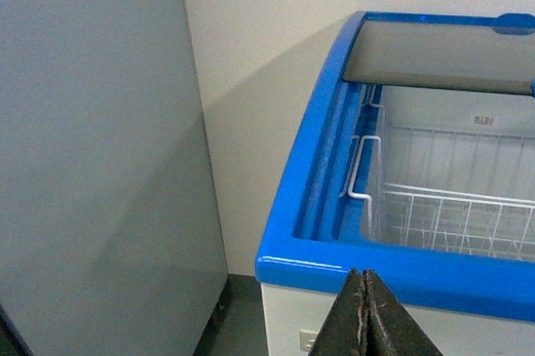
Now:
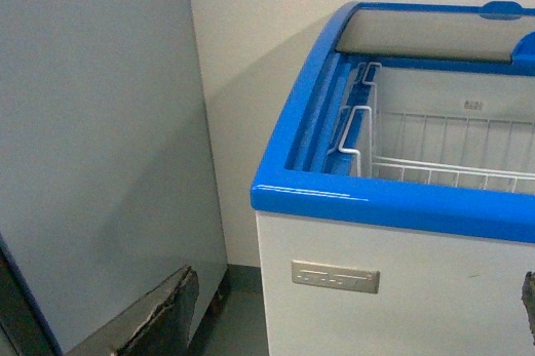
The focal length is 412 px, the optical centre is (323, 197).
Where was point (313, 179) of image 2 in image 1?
[323, 249]
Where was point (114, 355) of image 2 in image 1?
on the gripper
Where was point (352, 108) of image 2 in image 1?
[361, 138]
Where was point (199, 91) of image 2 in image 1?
[198, 101]
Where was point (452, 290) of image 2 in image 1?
out of view
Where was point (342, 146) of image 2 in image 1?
[352, 189]
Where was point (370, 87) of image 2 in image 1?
[377, 111]
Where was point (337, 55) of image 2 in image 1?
[345, 85]
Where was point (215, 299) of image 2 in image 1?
[215, 310]
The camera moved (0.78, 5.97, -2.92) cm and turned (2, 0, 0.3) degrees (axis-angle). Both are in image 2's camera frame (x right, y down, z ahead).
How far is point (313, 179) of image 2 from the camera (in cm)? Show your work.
In image 1: (323, 249)
Lens distortion: small
Without the rotation = (323, 249) rotated by (-2, 0, -0.3) degrees = (323, 264)
Shift in y = 264 - 179 = 85 px
Pixels from centre = 264 - 197 = 67 px
Depth = (focal length * move down - pixels from centre * move ahead) / shift = (412 * 5.97 - 67 * (-2.92)) / 85 = (2459.64 - (-195.64)) / 85 = 2655.28 / 85 = 31.2 cm
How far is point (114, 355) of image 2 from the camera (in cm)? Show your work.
In image 1: it moves with the camera, so can't triangulate
Depth by eye ≈ 6.8 cm
